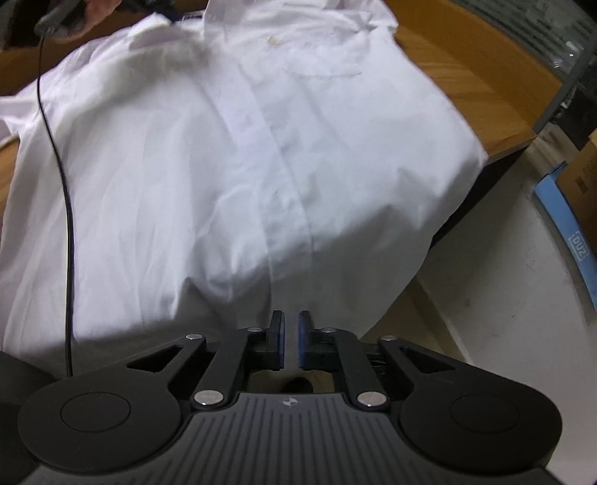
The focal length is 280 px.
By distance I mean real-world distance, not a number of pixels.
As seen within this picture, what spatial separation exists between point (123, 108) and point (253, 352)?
28.0 cm

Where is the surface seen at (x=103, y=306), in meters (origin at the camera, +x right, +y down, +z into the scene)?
(-0.120, 0.031, 0.134)

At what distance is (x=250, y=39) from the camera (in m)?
0.284

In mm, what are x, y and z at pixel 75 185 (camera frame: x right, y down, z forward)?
(-196, -61, 175)

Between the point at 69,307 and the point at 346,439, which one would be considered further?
the point at 69,307

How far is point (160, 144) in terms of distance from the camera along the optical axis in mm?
196

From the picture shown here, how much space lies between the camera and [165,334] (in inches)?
5.60

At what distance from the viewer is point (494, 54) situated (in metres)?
0.330

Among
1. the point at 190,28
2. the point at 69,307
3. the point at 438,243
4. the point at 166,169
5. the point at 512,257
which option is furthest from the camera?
the point at 438,243

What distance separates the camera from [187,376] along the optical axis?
0.226 feet

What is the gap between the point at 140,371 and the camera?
6.1 centimetres

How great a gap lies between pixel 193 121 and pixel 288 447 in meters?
0.237

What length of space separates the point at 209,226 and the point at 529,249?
2.283 ft

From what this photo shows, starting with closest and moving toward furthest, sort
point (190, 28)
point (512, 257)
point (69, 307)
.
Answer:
1. point (69, 307)
2. point (190, 28)
3. point (512, 257)

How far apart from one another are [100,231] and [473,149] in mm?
367

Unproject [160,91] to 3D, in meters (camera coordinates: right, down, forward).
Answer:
(-0.146, -0.170, 0.223)

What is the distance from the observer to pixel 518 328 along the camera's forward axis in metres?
0.589

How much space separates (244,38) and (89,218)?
30.4 cm

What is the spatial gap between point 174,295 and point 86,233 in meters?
0.094

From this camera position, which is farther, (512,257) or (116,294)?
(512,257)

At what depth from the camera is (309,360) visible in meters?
0.094

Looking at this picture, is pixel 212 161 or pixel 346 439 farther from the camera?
pixel 212 161

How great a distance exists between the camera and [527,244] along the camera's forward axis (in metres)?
0.506
